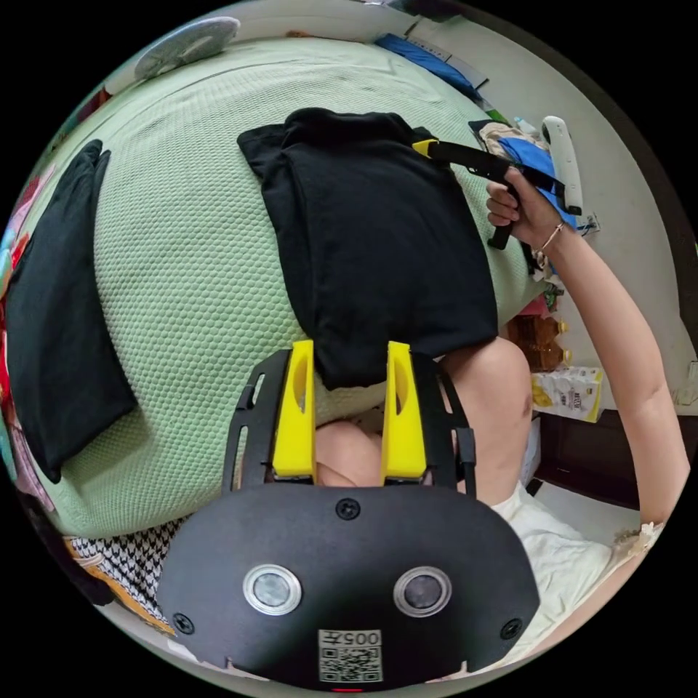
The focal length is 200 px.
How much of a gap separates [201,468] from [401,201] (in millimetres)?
348

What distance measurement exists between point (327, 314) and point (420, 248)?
0.405 ft

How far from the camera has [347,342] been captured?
6.88 inches

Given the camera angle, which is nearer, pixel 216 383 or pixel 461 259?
pixel 216 383

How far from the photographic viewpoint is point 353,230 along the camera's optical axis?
0.170 m

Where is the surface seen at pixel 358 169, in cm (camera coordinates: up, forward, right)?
(20.0, 16.9, 0.6)

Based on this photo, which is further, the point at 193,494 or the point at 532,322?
the point at 532,322

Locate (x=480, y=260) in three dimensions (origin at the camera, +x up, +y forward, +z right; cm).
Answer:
(11.6, 21.3, 16.0)

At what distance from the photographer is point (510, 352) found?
204 millimetres

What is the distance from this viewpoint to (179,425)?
14.0 centimetres

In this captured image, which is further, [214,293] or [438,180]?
[438,180]

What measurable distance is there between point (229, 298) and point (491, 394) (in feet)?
0.903

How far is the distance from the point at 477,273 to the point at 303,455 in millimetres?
261

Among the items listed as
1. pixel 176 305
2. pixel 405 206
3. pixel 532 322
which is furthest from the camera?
pixel 532 322

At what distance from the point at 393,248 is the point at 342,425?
0.185m

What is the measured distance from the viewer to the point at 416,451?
6.8 centimetres

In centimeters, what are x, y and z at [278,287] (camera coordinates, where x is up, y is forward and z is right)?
(5.4, 15.9, -6.3)

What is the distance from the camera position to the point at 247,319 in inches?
6.01

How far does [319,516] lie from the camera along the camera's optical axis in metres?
0.044

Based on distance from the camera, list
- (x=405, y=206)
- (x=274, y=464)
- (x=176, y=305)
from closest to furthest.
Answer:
(x=274, y=464)
(x=176, y=305)
(x=405, y=206)

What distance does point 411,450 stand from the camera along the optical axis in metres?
0.069

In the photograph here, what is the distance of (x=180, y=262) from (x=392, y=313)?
20.0cm

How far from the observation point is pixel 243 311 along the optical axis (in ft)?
0.496
